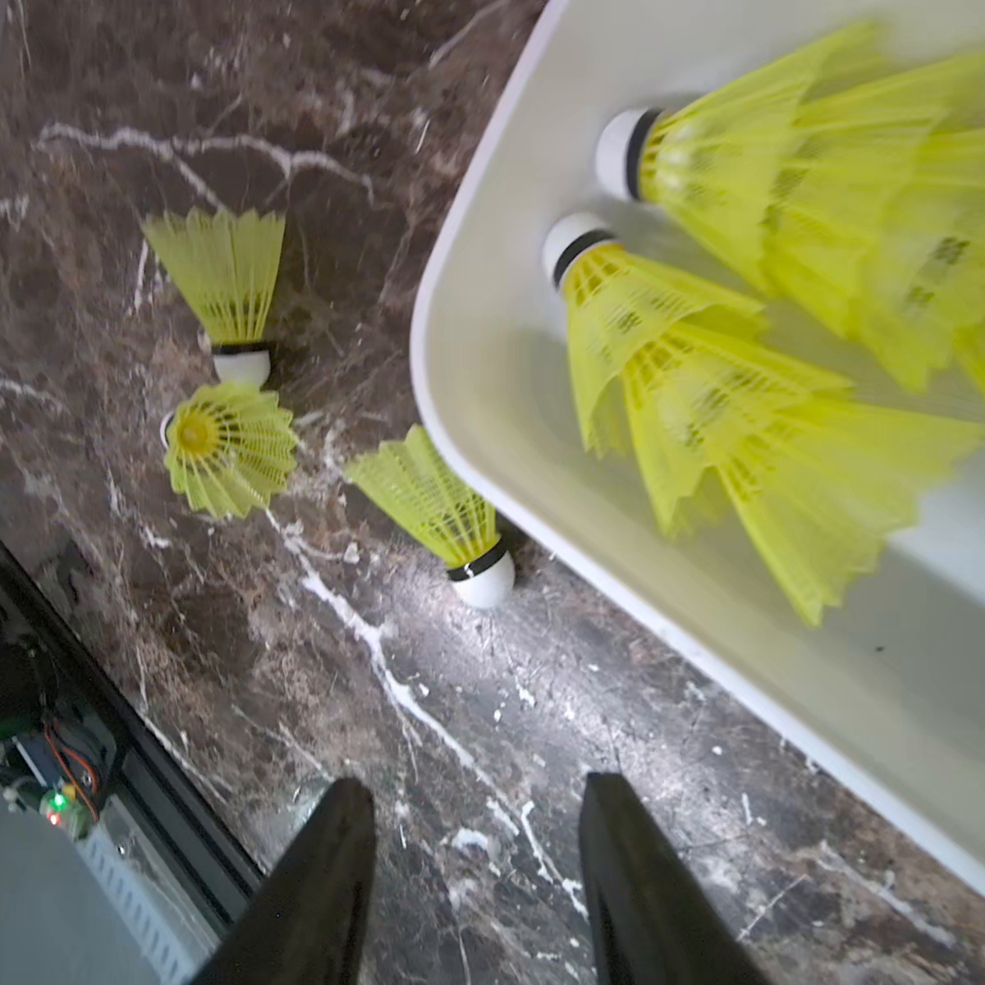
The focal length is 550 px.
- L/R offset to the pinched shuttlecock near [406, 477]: 2.7 cm to the left.
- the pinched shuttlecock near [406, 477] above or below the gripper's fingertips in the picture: Above.
